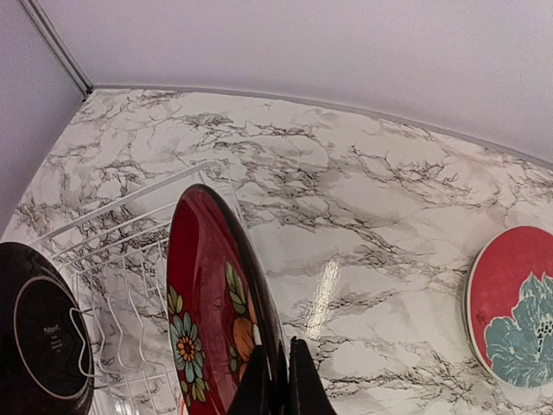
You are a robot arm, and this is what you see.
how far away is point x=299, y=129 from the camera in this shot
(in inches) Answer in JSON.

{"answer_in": 18.4}

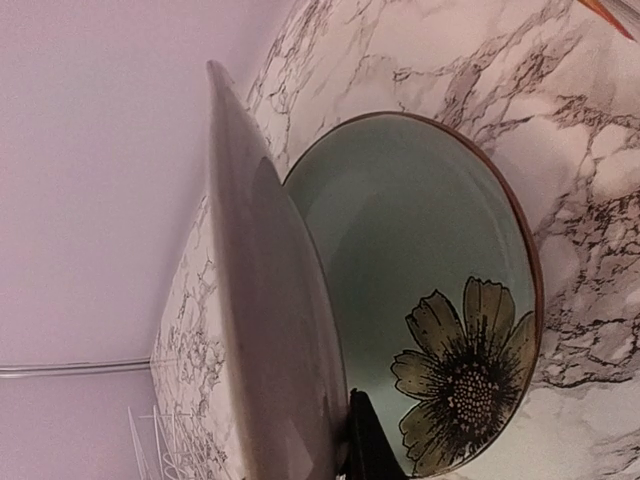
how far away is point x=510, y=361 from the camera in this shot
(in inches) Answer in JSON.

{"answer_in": 4.4}

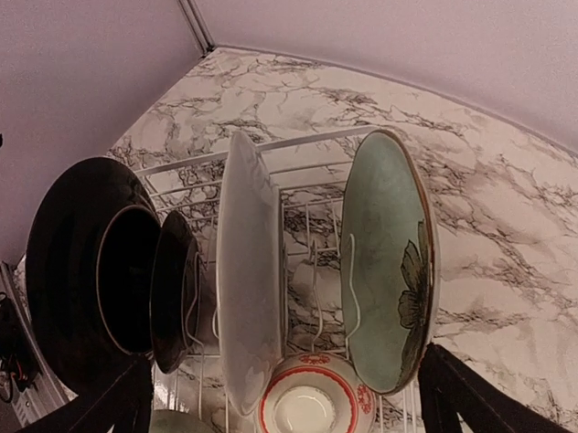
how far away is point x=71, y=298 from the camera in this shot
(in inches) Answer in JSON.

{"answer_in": 6.5}

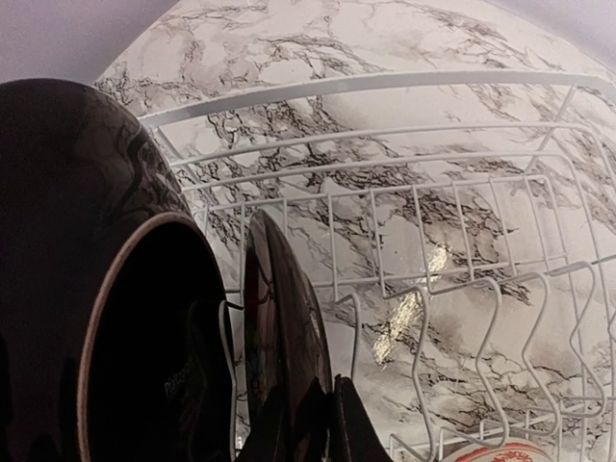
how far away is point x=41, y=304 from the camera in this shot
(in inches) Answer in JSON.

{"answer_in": 2.0}

